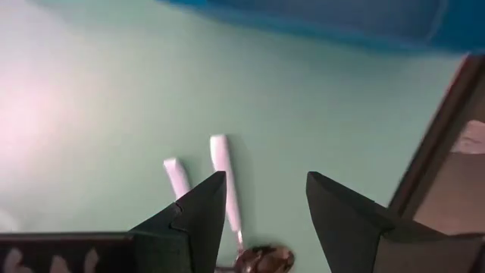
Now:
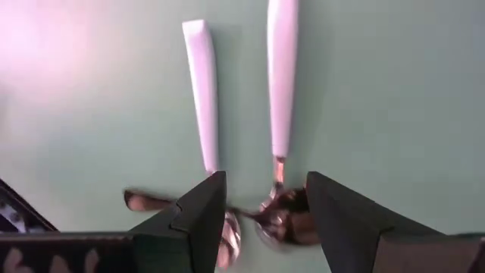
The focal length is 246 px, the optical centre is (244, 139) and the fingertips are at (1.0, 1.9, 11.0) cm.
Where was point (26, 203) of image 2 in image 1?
out of view
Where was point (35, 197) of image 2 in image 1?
out of view
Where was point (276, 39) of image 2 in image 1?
[218, 163]
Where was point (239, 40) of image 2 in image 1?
[199, 164]
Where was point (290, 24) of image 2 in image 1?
[224, 154]
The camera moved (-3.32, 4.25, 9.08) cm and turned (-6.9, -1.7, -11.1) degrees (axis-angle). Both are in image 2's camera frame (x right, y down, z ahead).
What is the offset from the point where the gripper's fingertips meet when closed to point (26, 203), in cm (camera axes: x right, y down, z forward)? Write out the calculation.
In image 1: out of view, so can't triangulate
Estimated depth ≈ 22.1 cm
Right of the camera ≈ -19.8 cm
Down from the camera ≈ 5.9 cm
Offset = (right, down, depth) − fingertips = (-19.8, 5.9, 22.1) − (1.0, 1.9, 11.0) = (-20.8, 4.0, 11.1) cm
Between the fingers? no
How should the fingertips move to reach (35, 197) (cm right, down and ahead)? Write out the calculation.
In image 1: out of view, so can't triangulate
Estimated depth ≈ 22.1 cm
Right of the camera ≈ -19.0 cm
Down from the camera ≈ 5.3 cm
Offset = (right, down, depth) − fingertips = (-19.0, 5.3, 22.1) − (1.0, 1.9, 11.0) = (-20.0, 3.4, 11.1) cm
Between the fingers? no
